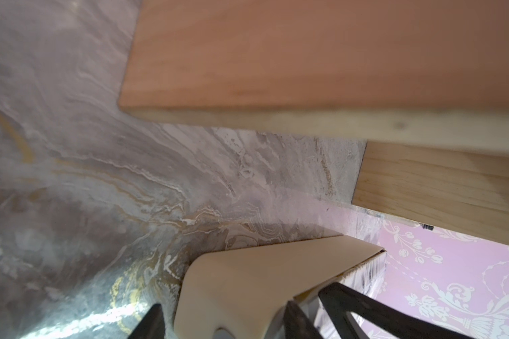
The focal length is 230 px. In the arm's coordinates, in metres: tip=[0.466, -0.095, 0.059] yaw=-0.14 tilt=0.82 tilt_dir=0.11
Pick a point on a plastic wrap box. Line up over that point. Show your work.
Plastic wrap box: pixel (240, 287)
Going straight down, the gripper lands at: (167, 266)
Gap right in the picture ≈ 0.018 m
Gap up in the picture ≈ -0.003 m
Picture right, in the arm's axes = (cos(yaw), sin(yaw)) = (cos(-0.14), sin(-0.14)) = (0.990, -0.140)
Picture up, in the arm's axes = (-sin(yaw), cos(yaw)) = (0.140, 0.990)
Move = gap right × picture right + gap up × picture up = 0.018 × (0.990, -0.140) + (-0.003) × (0.140, 0.990) = (0.017, -0.005) m
New position = tip + move = (0.466, -0.095) + (0.017, -0.005) = (0.483, -0.100) m
Distance to move = √(0.017² + (-0.005)²) = 0.018 m
Lined up to begin with (within 0.02 m)? 0.018 < 0.02, so yes
